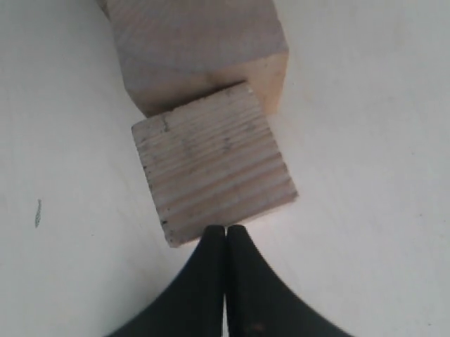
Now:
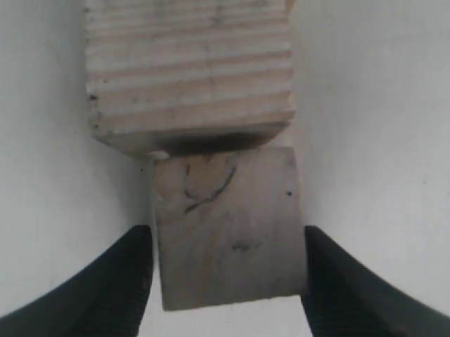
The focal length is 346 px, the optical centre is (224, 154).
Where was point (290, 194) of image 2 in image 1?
moved
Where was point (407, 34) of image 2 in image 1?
[378, 101]
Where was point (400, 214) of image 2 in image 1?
[407, 246]
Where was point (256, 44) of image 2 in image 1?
[255, 155]
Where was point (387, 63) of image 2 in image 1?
[367, 127]
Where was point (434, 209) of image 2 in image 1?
[436, 237]
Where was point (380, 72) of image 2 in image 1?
[364, 135]
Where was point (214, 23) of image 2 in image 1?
[225, 148]
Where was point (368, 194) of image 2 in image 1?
[377, 234]
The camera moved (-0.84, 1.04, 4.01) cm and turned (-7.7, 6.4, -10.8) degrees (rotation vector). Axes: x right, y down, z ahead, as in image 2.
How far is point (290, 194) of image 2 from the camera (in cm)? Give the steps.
Same point in image 1: it moved, so can't triangulate
Depth by eye: about 9.0 cm
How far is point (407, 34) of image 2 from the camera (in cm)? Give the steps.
Same point in image 1: (378, 101)
Lens distortion: small
Without the rotation = (378, 101) rotated by (7.7, -6.4, 10.8) degrees = (348, 82)
Disparity in x = 348 - 407 = -59 px
Pixels from centre = 348 - 224 = 124 px
Depth = (focal length * move right - pixels from centre * move ahead) / disparity = (346 * (-0.84) - 124 * 4.01) / (-59) = (-290.64 - 497.24) / (-59) = -787.88 / (-59) = 13.4 cm
